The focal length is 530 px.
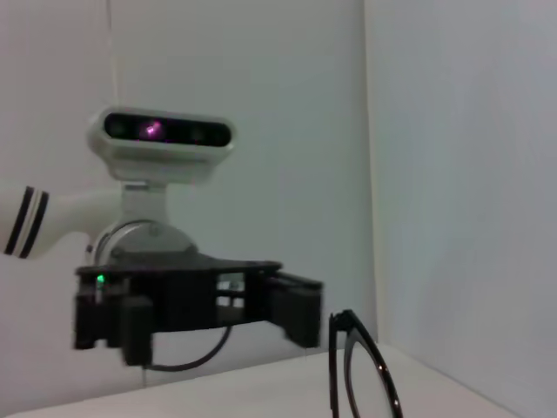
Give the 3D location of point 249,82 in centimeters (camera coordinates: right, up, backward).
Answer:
(-4.9, 17.8, -73.4)

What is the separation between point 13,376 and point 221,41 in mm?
504

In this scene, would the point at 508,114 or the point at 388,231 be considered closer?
the point at 508,114

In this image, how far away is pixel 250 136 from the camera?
0.742 metres

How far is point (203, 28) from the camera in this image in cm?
70.3

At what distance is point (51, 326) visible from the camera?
2.197 ft

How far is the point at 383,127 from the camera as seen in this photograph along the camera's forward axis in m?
0.793

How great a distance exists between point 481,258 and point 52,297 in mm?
525

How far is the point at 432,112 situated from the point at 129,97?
1.280 ft

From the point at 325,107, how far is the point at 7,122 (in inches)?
16.58

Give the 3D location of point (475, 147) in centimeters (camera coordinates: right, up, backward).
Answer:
(22.1, 7.3, -61.3)

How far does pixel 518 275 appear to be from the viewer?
0.567m

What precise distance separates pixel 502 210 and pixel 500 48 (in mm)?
173

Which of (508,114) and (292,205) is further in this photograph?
(292,205)

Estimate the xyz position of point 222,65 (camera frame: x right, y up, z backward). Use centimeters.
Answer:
(-8.4, 19.6, -71.8)

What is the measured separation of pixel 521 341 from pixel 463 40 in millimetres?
345

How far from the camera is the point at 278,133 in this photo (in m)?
0.758

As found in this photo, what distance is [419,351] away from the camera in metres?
0.750

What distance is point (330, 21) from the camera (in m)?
0.769

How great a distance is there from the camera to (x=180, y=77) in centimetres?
69.9
